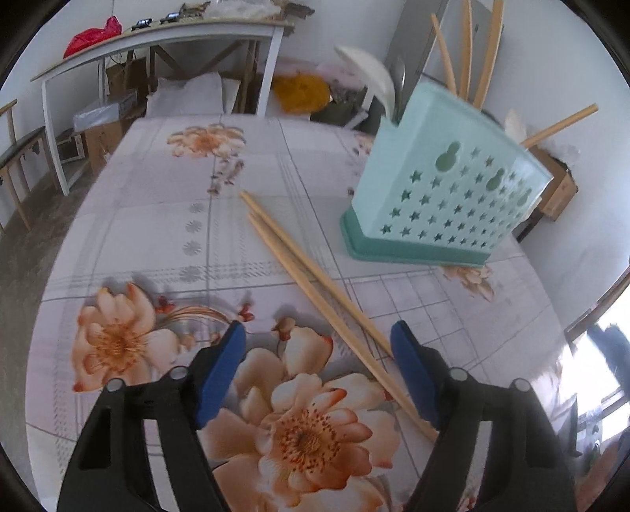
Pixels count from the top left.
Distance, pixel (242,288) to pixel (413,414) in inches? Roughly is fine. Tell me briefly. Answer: The real-world distance between pixel (242,288) and pixel (413,414) is approximately 5 inches.
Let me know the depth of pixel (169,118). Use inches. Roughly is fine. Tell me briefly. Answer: Along the camera's viewing axis, pixel (169,118) is 11 inches out.
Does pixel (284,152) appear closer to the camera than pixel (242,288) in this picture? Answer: no
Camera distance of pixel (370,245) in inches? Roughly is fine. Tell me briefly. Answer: The z-distance from the camera to pixel (370,245) is 7 inches.
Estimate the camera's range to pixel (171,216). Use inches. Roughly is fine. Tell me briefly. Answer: The range from the camera to pixel (171,216) is 7 inches.
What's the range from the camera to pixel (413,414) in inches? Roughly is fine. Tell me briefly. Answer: Pixel (413,414) sits 5 inches from the camera.
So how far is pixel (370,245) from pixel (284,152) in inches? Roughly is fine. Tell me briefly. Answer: The distance separating pixel (370,245) and pixel (284,152) is roughly 7 inches.
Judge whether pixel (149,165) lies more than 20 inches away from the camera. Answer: no
